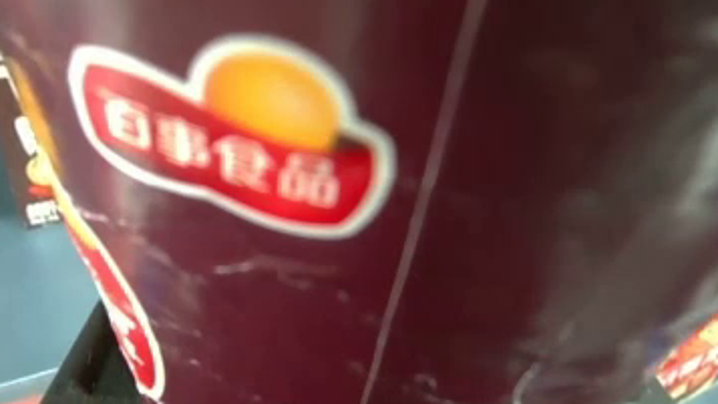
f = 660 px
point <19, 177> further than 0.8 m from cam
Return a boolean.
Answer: False
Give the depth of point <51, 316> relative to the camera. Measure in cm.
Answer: 30.9 cm.
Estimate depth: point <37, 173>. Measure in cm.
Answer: 33.1 cm, roughly.
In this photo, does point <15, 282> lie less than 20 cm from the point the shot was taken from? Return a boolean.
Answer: False
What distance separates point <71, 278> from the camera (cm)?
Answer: Estimated at 33.0 cm.
